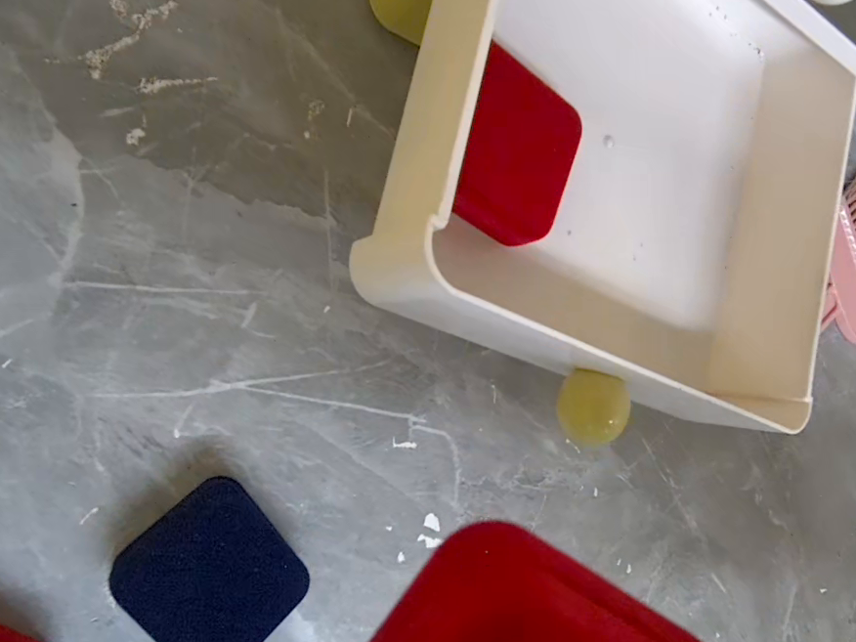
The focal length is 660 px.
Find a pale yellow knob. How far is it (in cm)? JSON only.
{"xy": [592, 403], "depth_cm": 24.6}
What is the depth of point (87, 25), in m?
0.25
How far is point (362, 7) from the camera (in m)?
0.31
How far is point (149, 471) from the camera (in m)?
0.25
